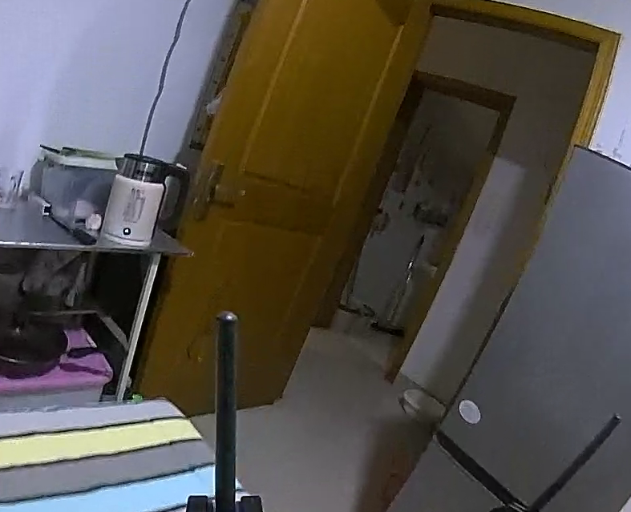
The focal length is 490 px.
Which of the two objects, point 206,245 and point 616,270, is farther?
point 206,245

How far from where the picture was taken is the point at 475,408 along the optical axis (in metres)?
1.086

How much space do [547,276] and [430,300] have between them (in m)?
2.115

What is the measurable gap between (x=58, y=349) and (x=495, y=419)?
3.843ft

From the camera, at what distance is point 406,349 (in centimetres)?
318.9

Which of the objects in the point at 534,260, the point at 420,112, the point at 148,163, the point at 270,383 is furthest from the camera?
the point at 420,112

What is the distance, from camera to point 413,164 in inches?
150.42

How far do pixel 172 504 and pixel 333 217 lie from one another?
1603 millimetres

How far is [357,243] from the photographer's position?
3.575 m

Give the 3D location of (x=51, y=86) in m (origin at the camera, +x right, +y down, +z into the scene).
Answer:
(-0.779, -0.585, 1.335)

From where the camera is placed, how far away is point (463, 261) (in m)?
2.988

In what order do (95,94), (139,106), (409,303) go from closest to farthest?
(95,94) < (139,106) < (409,303)

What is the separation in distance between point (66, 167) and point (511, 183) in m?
2.405

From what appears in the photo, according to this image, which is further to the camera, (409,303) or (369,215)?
(409,303)

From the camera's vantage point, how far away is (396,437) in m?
2.423

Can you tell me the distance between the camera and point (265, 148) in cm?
159.8

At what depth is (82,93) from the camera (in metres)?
1.422

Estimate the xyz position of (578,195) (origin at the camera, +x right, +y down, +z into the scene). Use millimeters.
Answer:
(588, -166, 992)

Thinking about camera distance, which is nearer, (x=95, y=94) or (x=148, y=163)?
(x=148, y=163)

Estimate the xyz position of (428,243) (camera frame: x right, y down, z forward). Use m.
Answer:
(0.966, -0.131, 4.168)

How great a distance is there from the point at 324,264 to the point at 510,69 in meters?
1.875

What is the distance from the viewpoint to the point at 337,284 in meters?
3.501

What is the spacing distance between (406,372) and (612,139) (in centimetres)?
216.6
